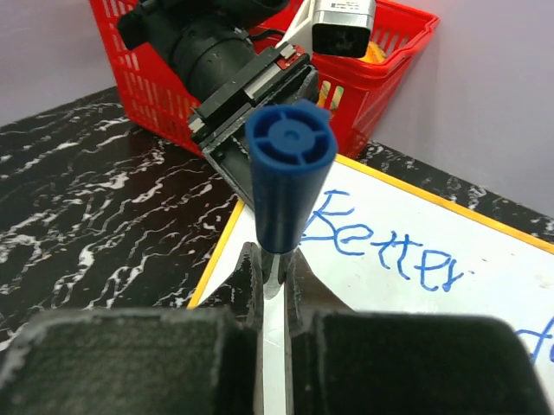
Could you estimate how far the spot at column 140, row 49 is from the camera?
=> 46.6 centimeters.
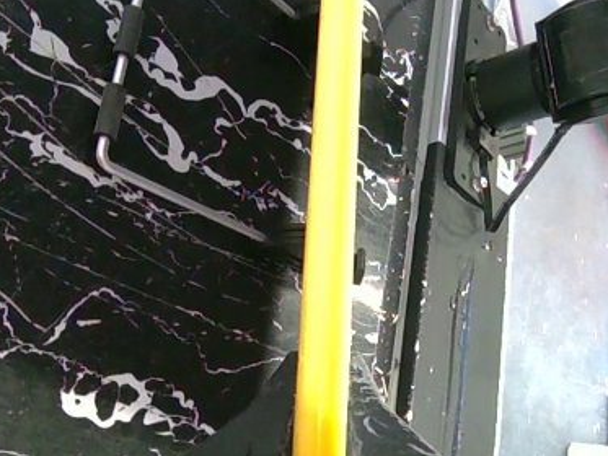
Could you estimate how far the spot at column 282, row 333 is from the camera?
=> 36.2 centimeters.
